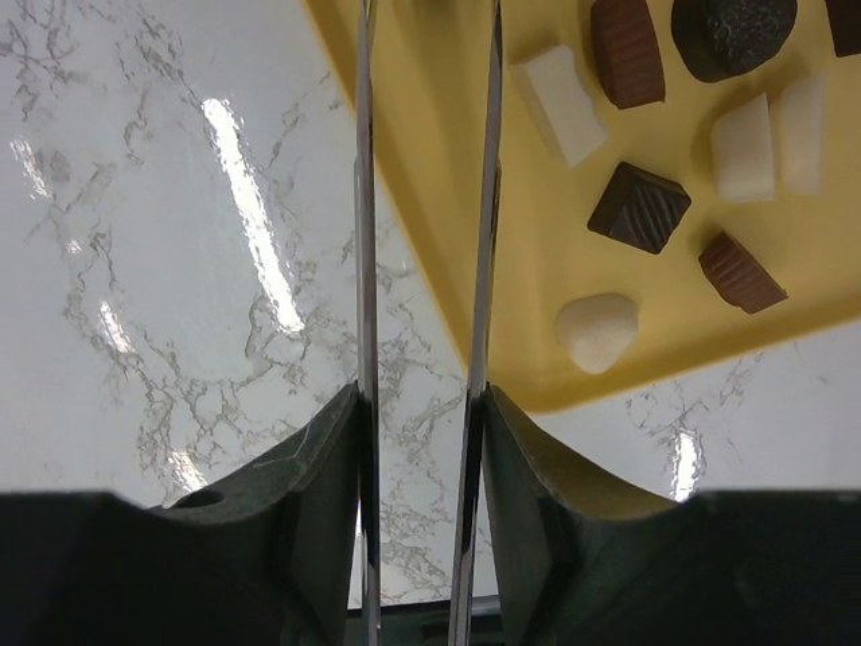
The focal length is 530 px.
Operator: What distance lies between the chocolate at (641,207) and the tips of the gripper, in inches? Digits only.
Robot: 4.1
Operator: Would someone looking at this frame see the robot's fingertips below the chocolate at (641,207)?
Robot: yes
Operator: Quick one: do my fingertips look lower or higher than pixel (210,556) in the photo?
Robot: higher
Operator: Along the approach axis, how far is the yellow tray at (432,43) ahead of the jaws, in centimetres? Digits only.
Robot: 10.1
